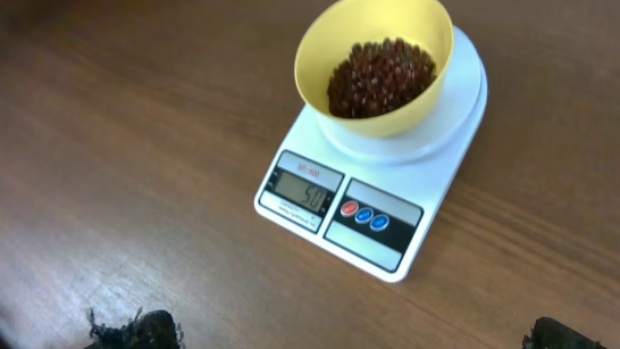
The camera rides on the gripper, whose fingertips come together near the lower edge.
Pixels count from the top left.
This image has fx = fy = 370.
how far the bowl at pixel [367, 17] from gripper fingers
About 27.8 centimetres.
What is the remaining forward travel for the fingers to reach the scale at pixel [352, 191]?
Looks like 20.8 centimetres.
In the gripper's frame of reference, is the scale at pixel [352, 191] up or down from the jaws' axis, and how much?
Move the gripper 5.0 centimetres down.
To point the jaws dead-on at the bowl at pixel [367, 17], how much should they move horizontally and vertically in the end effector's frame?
Shift 0.8 centimetres right and 8.1 centimetres up.
